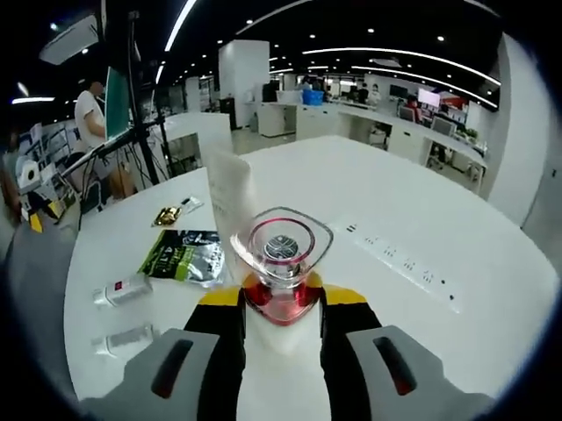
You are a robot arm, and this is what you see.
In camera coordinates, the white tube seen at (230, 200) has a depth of 12 cm.
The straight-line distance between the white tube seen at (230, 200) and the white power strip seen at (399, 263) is 27 cm.
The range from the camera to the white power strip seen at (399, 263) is 24 cm.
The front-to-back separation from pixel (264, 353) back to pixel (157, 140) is 128 cm.
